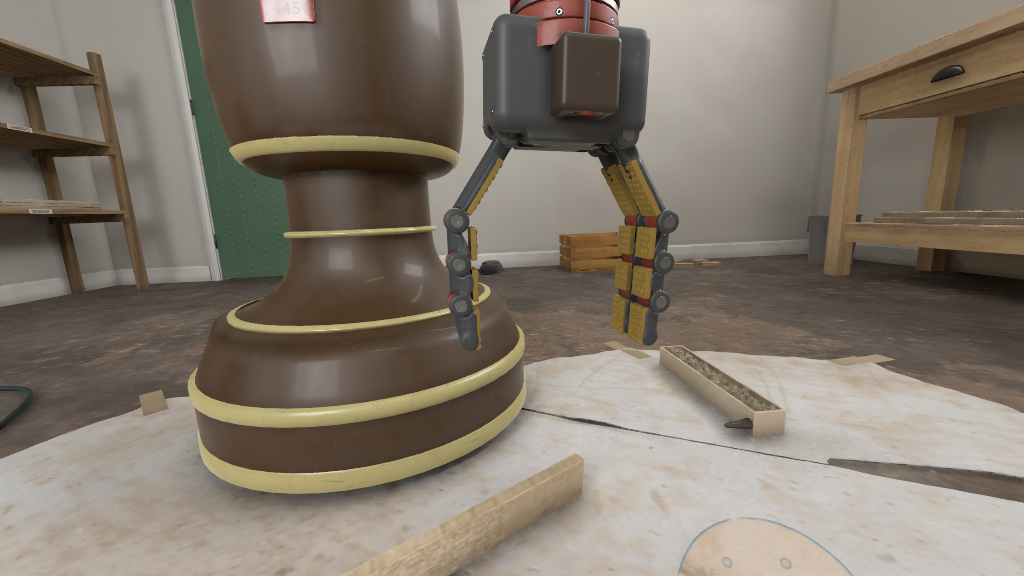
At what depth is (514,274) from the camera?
229.7cm

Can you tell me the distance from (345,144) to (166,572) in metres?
0.50

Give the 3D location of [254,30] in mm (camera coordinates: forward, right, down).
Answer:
(458, -300, -300)

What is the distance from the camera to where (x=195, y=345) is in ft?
3.81

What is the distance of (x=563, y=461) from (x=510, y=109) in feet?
1.31

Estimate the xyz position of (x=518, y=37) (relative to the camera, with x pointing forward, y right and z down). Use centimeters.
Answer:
(20.6, 0.3, -13.1)

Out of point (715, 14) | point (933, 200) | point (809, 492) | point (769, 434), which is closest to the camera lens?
point (809, 492)

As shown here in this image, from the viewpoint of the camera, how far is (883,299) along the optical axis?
4.525 ft

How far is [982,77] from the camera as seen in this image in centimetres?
127.5

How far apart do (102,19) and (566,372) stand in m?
3.32

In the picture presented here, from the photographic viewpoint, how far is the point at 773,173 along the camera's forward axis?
2602 millimetres

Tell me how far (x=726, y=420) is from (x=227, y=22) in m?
0.88

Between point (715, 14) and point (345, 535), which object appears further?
point (715, 14)

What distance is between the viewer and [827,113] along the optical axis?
252.1 cm

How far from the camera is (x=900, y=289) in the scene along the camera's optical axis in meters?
1.52

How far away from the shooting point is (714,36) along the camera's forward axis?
2.43m

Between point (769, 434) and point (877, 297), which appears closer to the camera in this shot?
point (769, 434)

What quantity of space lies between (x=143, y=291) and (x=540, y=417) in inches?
103.87

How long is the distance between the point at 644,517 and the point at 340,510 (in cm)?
35.6

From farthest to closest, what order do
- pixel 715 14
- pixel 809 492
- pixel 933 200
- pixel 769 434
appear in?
pixel 715 14 → pixel 933 200 → pixel 769 434 → pixel 809 492

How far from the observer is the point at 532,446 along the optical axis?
0.58 m

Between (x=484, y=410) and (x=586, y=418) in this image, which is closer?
(x=484, y=410)

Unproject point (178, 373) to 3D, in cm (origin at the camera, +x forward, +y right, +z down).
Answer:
(94.4, -80.1, 20.5)
